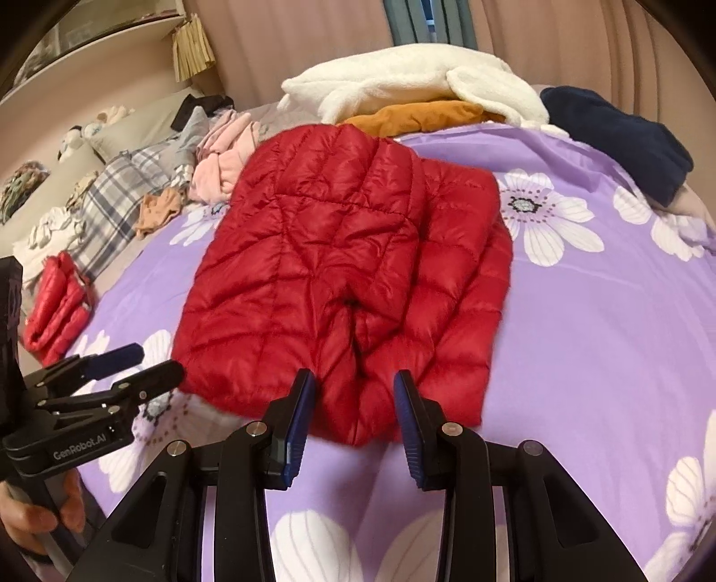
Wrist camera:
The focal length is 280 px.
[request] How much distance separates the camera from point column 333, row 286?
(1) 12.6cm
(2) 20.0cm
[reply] 1
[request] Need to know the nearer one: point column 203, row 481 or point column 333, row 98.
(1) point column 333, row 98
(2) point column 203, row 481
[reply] 2
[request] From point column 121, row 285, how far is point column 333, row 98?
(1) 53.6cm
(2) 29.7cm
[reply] 1
